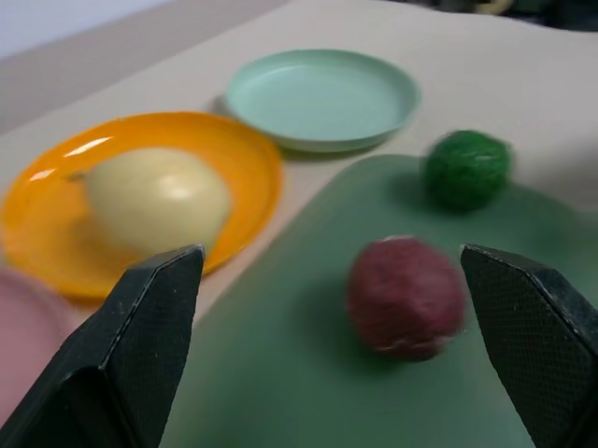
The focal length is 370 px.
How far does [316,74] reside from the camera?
423 millimetres

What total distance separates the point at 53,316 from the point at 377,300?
0.570 ft

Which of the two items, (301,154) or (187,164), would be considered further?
(301,154)

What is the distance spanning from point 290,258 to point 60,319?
13.5cm

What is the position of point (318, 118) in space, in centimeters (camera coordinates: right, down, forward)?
(1.9, -10.5, 36.0)

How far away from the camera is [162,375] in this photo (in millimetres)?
72

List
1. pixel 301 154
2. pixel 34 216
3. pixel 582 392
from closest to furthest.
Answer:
1. pixel 582 392
2. pixel 34 216
3. pixel 301 154

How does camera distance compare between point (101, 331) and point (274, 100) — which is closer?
point (101, 331)

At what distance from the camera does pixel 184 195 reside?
0.209 metres

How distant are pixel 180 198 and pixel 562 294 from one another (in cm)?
18.4

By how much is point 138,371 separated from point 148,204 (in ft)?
0.499

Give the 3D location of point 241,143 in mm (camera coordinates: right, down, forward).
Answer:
(-50, -72, 321)

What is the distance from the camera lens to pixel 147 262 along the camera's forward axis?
0.265ft

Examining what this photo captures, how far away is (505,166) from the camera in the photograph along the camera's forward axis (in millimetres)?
241

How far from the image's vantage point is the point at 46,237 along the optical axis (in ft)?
0.812

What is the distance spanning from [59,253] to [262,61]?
0.294 m

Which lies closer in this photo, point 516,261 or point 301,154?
point 516,261

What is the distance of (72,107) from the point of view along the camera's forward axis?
39.4 cm

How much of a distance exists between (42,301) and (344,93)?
0.327m

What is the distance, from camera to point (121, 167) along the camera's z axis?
203mm

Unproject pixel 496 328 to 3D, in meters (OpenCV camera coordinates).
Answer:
(0.045, 0.023, 0.084)

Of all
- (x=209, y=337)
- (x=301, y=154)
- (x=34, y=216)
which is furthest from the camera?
(x=301, y=154)

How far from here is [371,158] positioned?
1.041 feet
